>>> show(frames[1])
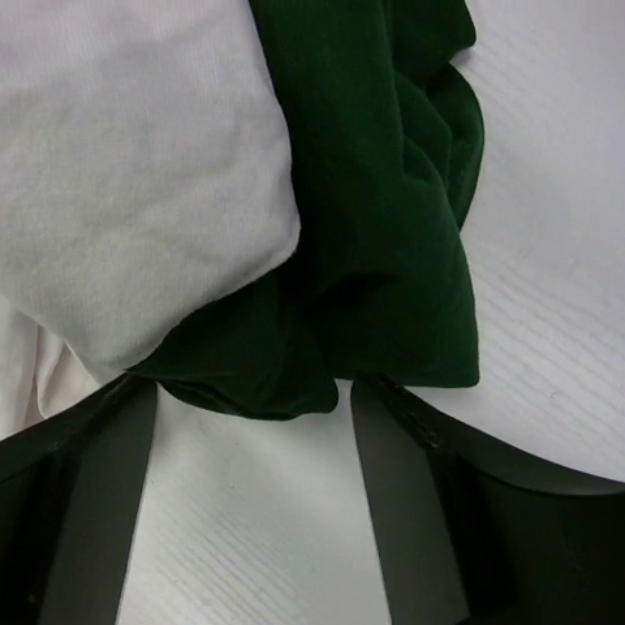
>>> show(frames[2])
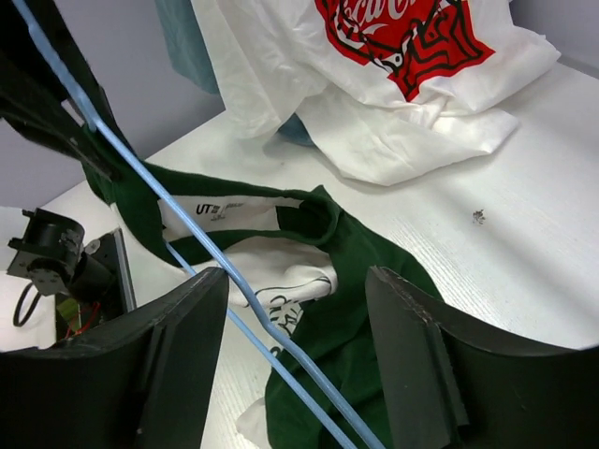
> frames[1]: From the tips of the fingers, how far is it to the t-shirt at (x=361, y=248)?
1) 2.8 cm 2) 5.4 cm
2) 5.4 cm
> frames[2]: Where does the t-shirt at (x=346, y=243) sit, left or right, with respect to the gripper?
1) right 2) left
1) right
